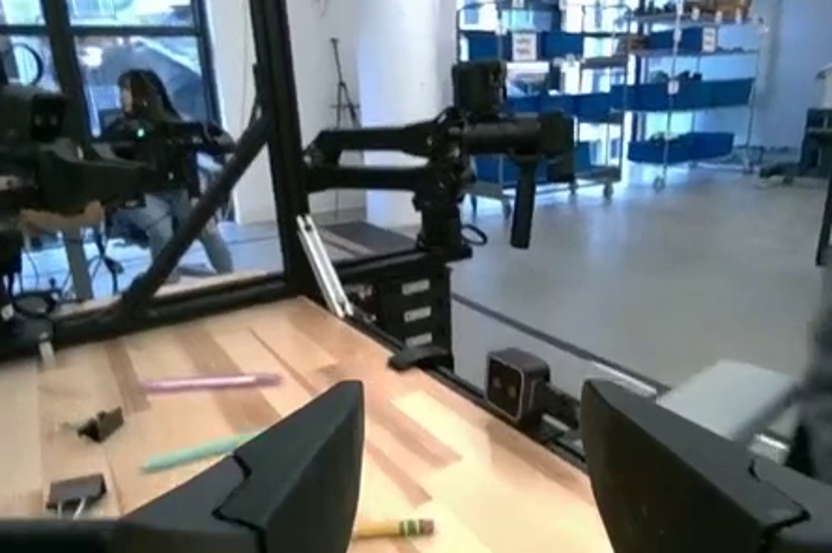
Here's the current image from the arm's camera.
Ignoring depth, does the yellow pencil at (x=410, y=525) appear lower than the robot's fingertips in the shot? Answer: yes
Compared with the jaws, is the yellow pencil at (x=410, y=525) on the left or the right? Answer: left
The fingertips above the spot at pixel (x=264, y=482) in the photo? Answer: yes
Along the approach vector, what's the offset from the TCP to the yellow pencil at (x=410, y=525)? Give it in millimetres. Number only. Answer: 205
